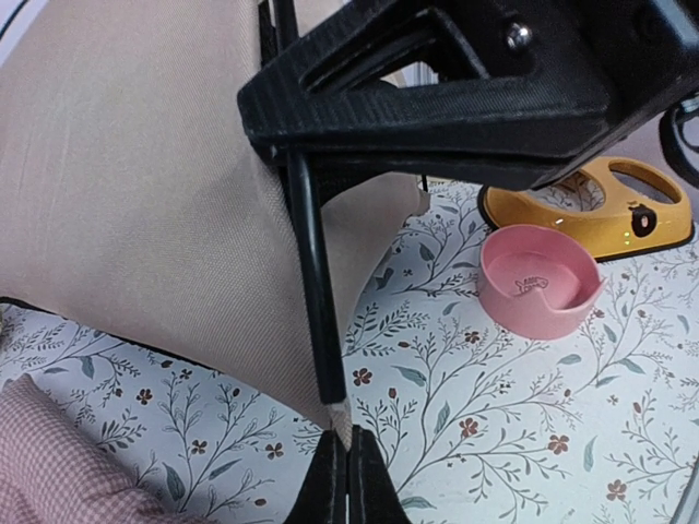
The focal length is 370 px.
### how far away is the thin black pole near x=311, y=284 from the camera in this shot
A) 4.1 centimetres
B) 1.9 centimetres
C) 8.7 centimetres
C

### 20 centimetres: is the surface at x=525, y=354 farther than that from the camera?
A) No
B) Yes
B

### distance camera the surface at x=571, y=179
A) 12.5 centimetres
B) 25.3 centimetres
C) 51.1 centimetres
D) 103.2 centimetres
C

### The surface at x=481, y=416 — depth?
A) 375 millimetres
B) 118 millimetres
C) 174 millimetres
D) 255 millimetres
D

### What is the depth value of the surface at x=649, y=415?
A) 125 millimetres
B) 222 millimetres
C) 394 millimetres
B

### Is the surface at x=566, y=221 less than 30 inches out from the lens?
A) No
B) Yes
B

